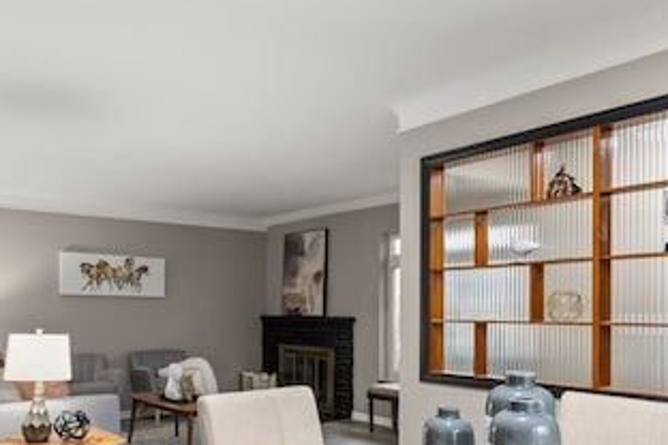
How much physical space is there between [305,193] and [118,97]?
3136 mm

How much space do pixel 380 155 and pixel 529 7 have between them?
2406 millimetres

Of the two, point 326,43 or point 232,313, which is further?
point 232,313

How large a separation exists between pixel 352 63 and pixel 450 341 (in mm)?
1557

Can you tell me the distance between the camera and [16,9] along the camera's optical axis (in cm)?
250

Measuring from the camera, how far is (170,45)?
2893mm

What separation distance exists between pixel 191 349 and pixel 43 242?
6.85 ft

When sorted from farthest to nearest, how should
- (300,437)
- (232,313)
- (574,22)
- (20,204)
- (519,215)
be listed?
(232,313) > (20,204) > (519,215) > (574,22) > (300,437)

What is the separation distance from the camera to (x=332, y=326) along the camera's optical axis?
6949 millimetres

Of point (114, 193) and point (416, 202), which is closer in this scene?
point (416, 202)

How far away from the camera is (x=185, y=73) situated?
323 cm

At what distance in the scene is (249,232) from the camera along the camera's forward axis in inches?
316

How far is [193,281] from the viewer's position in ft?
24.5

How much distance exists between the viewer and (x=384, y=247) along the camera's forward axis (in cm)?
669

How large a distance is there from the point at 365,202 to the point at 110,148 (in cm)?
295

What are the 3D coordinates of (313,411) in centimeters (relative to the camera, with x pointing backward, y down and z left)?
(-234, 71, 8)

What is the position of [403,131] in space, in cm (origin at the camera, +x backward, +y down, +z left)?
(-389, -51, -38)

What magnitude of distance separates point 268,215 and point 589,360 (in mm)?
5277

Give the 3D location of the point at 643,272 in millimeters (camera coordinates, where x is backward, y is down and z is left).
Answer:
(-2867, 229, -1298)

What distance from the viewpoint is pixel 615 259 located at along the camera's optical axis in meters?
2.94

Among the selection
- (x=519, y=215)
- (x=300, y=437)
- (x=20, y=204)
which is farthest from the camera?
(x=20, y=204)

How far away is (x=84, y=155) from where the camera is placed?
15.8ft
